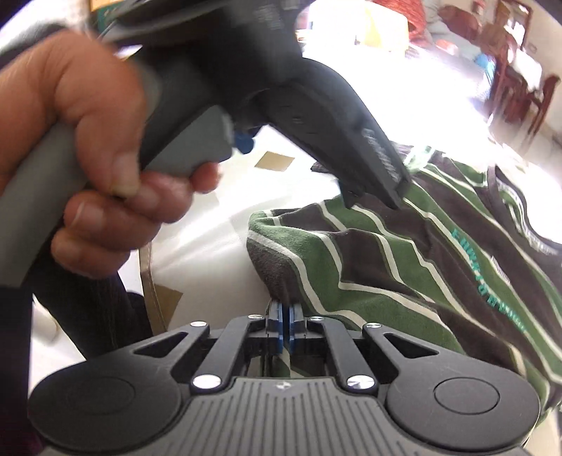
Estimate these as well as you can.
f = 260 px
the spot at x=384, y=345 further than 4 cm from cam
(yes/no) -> yes
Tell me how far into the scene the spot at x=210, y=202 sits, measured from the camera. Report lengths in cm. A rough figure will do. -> Its depth is about 27 cm.
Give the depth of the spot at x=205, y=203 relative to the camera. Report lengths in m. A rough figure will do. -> The depth is 0.27 m.
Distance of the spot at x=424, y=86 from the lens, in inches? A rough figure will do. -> That's 23 in.
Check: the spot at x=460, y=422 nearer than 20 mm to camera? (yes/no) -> no
